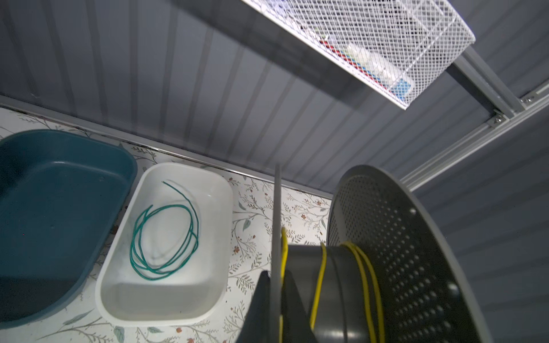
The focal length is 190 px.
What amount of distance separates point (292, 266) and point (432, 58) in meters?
0.33

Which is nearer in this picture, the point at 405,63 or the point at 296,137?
the point at 405,63

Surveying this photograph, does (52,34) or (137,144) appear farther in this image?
(137,144)

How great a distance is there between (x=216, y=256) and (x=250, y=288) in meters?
0.09

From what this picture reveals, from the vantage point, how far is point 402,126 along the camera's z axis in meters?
0.51

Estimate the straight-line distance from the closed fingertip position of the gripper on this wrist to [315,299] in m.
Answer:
0.03

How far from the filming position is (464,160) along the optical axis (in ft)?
1.84

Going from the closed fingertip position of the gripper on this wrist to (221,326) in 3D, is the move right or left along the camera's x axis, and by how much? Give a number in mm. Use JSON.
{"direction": "left", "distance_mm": 88}

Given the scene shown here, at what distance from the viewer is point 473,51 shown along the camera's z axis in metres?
0.36

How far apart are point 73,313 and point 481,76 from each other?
31.09 inches

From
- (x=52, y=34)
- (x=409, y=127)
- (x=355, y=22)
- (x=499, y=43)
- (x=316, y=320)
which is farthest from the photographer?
(x=409, y=127)

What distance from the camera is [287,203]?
1.813 feet

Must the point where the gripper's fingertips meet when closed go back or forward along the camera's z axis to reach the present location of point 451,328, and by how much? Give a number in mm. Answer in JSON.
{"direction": "back", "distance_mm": 30}

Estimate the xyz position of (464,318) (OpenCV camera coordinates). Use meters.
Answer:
(0.060, 0.043, 0.060)

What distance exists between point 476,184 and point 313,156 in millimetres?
443

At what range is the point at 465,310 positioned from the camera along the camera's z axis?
0.198 feet

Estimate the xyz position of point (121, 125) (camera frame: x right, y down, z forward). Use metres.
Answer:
(-0.360, -0.101, 0.453)

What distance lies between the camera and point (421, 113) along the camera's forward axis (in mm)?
485

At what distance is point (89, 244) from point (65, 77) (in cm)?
30.5

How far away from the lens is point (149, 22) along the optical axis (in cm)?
31.7

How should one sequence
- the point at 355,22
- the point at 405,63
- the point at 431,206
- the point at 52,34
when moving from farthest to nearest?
the point at 431,206 > the point at 52,34 > the point at 405,63 > the point at 355,22

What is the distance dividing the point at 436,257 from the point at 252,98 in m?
0.41

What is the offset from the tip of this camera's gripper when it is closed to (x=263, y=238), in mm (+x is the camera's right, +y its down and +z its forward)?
(-26, 95, 356)

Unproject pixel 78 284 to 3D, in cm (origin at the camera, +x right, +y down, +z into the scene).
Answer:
(-23.0, 12.3, 22.5)

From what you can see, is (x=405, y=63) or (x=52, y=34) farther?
(x=52, y=34)

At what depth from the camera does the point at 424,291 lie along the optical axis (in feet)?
0.25

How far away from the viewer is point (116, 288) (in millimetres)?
275
